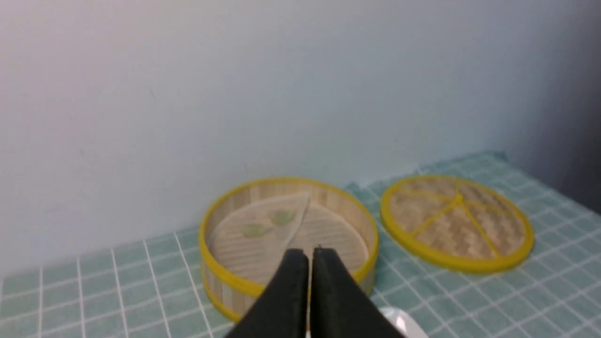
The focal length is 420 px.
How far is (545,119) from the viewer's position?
1.042 meters

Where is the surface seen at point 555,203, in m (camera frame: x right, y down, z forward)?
(0.525, 0.060, 0.885)

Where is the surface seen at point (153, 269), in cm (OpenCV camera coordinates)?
(-22.5, 14.4, 64.5)

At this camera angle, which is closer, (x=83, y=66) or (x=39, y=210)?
(x=83, y=66)

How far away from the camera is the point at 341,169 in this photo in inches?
31.98

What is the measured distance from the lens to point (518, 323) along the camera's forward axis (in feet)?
1.950

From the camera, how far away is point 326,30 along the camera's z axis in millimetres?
649

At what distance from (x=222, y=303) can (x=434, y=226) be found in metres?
0.388

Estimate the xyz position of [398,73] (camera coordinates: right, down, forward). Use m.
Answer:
(0.173, -0.181, 0.760)

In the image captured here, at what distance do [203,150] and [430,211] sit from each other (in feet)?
1.370

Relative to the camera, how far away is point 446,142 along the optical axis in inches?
35.98

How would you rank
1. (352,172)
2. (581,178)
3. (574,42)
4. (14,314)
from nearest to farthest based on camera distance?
(14,314) < (352,172) < (574,42) < (581,178)

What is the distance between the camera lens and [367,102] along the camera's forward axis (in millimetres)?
760

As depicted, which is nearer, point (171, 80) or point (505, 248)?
point (171, 80)

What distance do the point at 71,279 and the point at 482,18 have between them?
0.815 meters

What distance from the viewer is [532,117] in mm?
1014

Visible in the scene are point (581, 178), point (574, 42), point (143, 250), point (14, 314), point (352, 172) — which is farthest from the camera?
point (581, 178)

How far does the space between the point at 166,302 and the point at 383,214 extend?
1.295ft

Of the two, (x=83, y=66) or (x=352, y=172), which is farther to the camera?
(x=352, y=172)

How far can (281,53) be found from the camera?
63.2 cm

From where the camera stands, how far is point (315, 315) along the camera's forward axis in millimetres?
103

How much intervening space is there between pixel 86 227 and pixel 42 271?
0.093 meters

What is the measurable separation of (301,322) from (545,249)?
0.795 m
